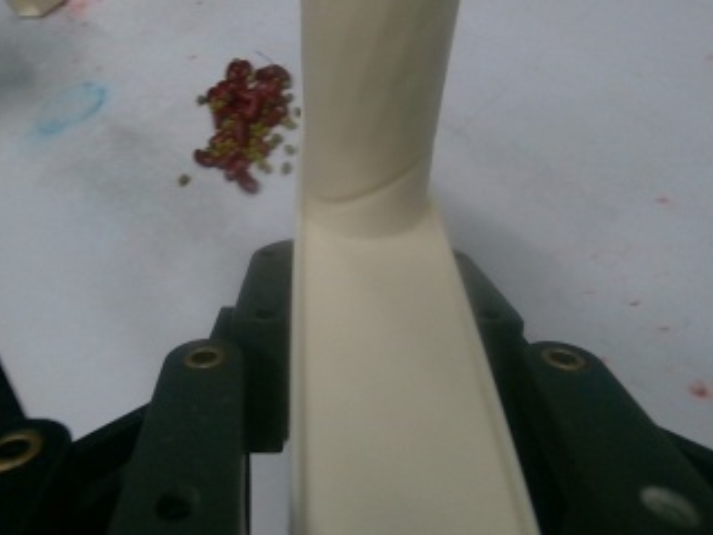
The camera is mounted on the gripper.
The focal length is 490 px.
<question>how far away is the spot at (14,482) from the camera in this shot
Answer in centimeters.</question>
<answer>Around 5.2 cm</answer>
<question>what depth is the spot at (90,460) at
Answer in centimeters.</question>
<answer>Around 6.3 cm</answer>
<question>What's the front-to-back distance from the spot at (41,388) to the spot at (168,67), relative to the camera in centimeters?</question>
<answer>Around 10.2 cm</answer>
